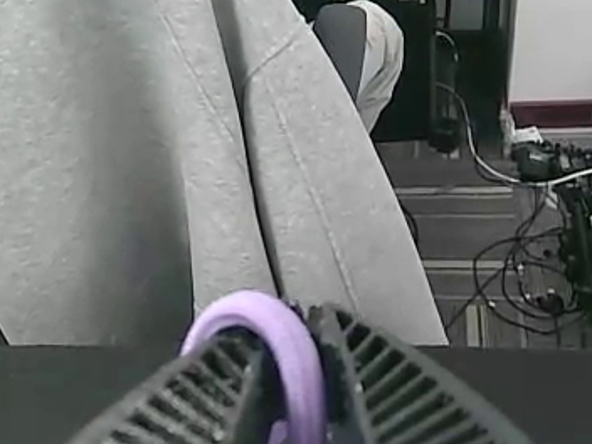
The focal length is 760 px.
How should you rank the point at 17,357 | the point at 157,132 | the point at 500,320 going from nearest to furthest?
the point at 17,357 → the point at 157,132 → the point at 500,320

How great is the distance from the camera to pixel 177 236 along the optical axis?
68.8cm

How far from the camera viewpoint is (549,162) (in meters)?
1.65

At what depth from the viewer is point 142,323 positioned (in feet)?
2.33

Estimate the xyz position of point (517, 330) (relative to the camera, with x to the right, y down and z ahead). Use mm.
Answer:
(422, 207, 1436)

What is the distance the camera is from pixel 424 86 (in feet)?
5.66

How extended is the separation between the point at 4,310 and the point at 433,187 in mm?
1252

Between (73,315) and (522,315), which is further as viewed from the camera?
(522,315)

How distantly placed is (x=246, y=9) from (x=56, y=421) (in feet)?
0.97

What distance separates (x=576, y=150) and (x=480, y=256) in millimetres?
334

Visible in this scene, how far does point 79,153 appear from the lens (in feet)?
1.90

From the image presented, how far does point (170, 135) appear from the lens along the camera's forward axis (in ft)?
1.93

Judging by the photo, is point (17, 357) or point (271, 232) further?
point (271, 232)

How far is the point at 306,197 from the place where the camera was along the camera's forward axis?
1.968ft

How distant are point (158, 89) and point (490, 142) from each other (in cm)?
142.1

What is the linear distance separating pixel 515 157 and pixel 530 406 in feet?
4.45

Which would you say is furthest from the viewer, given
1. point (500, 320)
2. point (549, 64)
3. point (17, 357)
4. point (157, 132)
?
point (549, 64)

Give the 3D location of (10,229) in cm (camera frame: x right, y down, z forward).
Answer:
(-21.7, 0.5, 60.1)

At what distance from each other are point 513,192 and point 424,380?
1.67 m

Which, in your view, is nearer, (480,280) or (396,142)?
(480,280)

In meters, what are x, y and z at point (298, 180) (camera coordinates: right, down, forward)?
(0.002, -0.032, 0.593)

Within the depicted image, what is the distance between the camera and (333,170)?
0.60 m

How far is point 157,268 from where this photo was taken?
695mm
